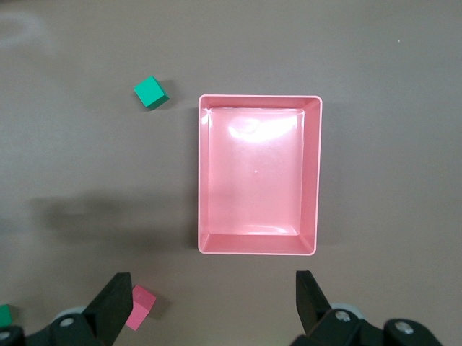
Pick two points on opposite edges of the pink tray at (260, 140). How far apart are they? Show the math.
True size ≈ 32.5 cm
Opposite edges: (258, 253), (260, 95)
Size in pixels = √((260 - 258)² + (253 - 95)²) = 158 px
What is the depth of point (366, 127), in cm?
63.4
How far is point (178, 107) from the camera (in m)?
0.639
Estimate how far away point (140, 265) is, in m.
0.681
